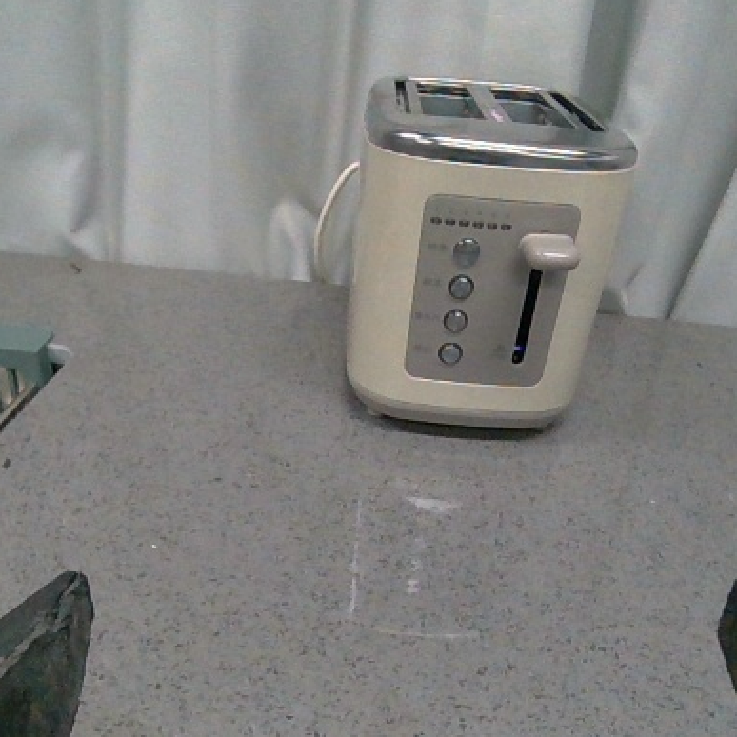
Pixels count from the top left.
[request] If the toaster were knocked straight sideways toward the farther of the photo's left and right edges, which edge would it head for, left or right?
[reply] Left.
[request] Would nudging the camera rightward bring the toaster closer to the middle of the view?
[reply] Yes.
